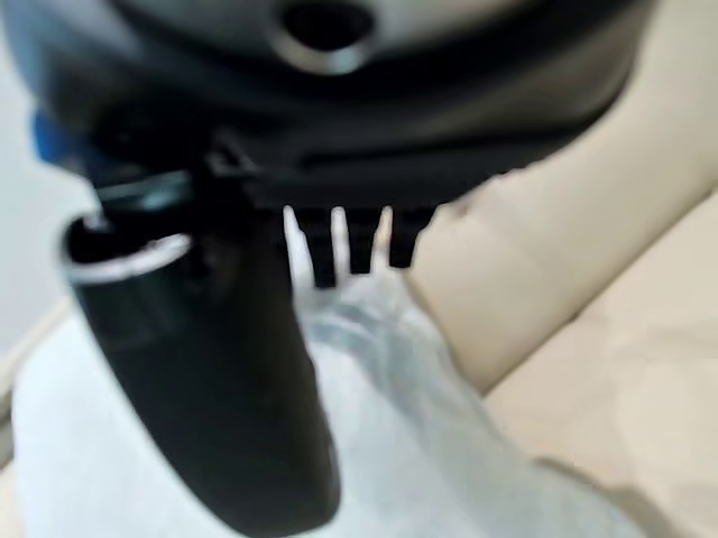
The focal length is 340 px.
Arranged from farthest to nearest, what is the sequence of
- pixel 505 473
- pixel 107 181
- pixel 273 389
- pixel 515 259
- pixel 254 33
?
1. pixel 515 259
2. pixel 505 473
3. pixel 273 389
4. pixel 107 181
5. pixel 254 33

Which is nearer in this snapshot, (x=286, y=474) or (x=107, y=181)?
(x=107, y=181)

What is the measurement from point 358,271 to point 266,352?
92 mm

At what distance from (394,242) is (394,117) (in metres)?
0.10

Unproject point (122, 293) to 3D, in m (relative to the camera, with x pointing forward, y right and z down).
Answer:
(0.064, -0.044, 0.002)

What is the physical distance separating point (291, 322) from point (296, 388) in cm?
1.9

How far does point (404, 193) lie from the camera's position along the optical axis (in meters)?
0.07

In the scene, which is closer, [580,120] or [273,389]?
[580,120]

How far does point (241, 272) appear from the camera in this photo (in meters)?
0.07

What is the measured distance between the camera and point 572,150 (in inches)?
14.67

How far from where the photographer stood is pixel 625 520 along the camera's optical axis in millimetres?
183

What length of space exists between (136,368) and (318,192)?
0.170ft

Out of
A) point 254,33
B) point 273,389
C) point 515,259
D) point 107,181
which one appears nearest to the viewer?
point 254,33

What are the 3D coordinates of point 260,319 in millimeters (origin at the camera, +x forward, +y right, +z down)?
(79, -23, 9)

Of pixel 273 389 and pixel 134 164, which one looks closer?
pixel 134 164

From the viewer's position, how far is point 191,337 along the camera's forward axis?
7.0cm

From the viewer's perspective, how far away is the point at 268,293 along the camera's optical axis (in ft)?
0.26

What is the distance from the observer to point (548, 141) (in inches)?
2.50

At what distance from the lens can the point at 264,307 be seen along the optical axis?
0.261 ft

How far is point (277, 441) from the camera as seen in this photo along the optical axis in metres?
0.10

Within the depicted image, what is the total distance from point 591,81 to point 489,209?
332mm

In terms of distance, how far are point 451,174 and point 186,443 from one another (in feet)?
0.28

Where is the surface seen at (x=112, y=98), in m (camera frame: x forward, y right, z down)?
(0.049, -0.036, -0.026)
